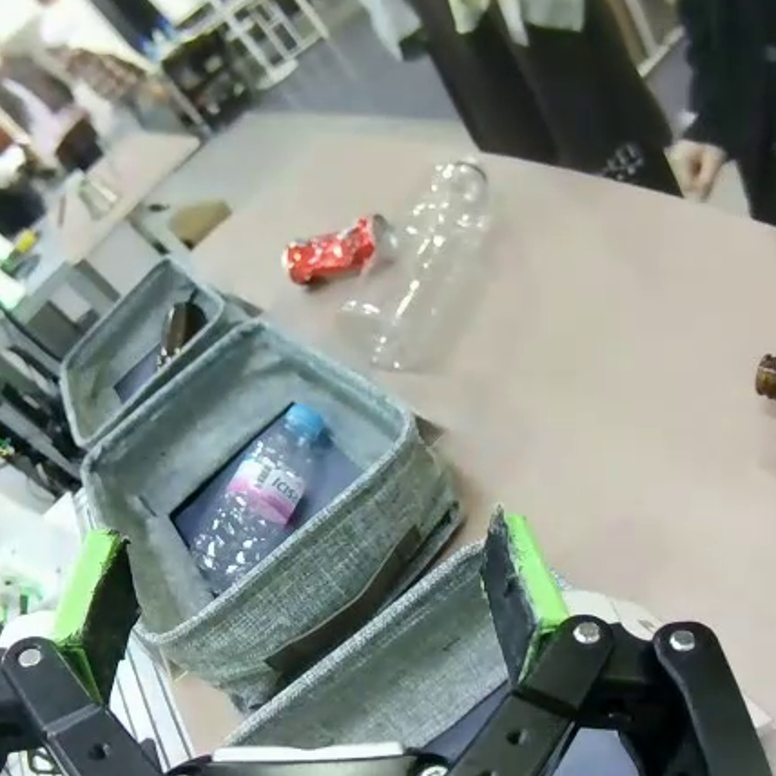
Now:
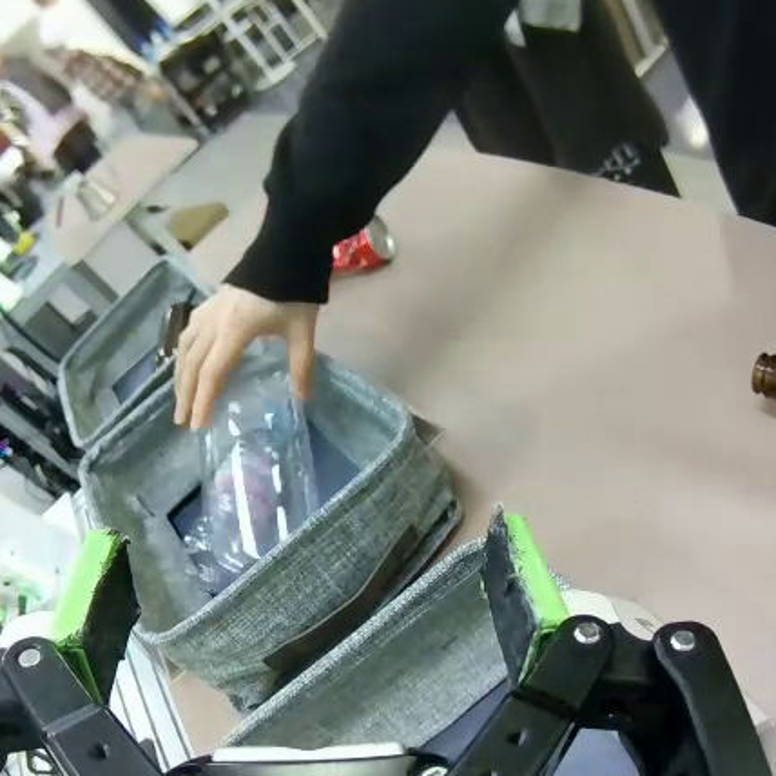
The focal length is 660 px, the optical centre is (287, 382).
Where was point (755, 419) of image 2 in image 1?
[757, 421]
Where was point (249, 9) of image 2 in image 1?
[251, 8]
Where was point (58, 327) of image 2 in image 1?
[61, 326]
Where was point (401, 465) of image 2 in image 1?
[404, 466]
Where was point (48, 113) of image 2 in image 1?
[50, 111]
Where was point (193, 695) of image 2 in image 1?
[194, 695]
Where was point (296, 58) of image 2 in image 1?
[298, 57]
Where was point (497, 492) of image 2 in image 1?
[499, 493]
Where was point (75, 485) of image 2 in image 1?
[76, 484]
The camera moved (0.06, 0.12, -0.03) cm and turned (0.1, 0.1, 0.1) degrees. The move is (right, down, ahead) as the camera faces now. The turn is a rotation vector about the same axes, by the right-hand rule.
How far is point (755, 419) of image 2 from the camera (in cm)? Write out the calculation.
Match in image 1: (757, 421)
Lens distortion: too large to triangulate
Depth by eye ≈ 33.8 cm
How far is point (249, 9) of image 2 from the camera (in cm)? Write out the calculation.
Match in image 1: (251, 8)
Lens distortion: too large to triangulate
Depth by eye ≈ 456.6 cm
